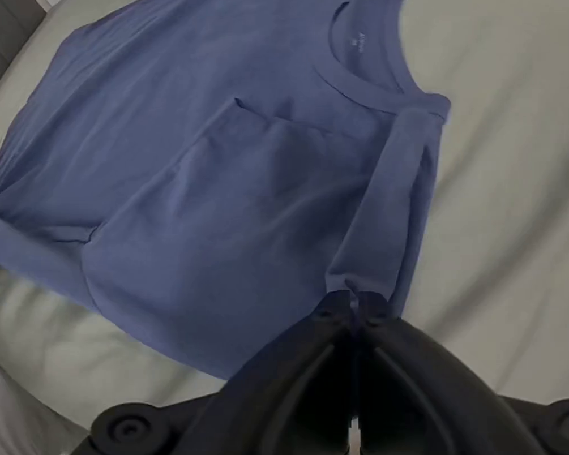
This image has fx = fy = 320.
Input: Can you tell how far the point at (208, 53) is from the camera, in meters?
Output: It's about 0.279 m away.
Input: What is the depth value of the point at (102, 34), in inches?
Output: Estimated at 16.6 in.
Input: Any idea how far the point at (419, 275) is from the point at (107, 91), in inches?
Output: roughly 14.8 in
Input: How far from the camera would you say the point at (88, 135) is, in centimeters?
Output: Close to 30.8 cm.
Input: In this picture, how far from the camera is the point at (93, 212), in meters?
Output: It's roughly 0.261 m from the lens.
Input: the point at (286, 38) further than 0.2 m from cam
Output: Yes.
